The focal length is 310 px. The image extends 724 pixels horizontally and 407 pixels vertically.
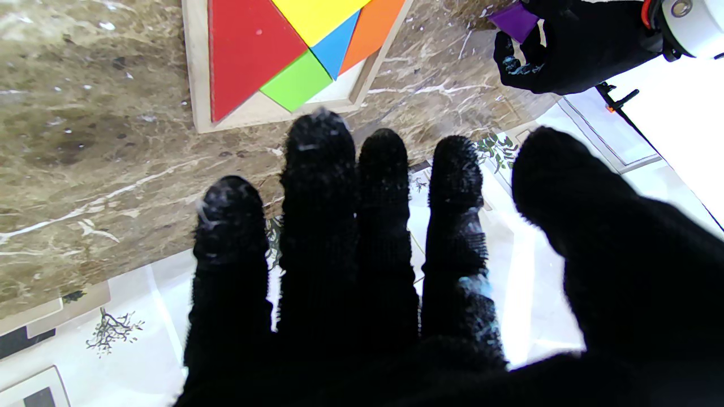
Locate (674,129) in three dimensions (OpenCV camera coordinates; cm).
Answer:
(78.3, -17.8, 76.2)

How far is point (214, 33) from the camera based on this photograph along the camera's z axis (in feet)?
0.60

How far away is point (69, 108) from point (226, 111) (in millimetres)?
94

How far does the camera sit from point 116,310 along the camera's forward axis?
1.326ft

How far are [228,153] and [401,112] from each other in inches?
8.75

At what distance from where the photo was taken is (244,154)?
32.3 centimetres

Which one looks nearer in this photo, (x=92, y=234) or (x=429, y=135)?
(x=92, y=234)

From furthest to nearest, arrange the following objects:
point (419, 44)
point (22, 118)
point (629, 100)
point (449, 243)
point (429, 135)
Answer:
1. point (629, 100)
2. point (429, 135)
3. point (419, 44)
4. point (22, 118)
5. point (449, 243)

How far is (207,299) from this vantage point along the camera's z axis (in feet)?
0.30

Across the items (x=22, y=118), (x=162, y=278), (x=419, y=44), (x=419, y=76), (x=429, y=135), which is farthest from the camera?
(x=429, y=135)

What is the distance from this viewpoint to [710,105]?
0.68 m

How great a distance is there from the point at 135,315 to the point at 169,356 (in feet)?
0.24

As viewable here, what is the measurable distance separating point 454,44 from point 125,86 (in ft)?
0.99

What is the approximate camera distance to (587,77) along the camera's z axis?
0.27 m

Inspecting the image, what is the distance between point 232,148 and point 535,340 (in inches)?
23.61

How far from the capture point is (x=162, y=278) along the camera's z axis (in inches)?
17.05

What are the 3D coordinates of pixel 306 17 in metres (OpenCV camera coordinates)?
(-0.038, -0.121, 0.203)

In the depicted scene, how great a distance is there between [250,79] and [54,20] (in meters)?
0.10

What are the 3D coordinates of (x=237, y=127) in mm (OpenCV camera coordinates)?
(-108, -63, 266)

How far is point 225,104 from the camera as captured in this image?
9.30 inches

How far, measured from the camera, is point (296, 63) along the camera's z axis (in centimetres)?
23.3

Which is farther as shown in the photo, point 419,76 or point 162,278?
point 162,278

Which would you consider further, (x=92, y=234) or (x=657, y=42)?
(x=92, y=234)
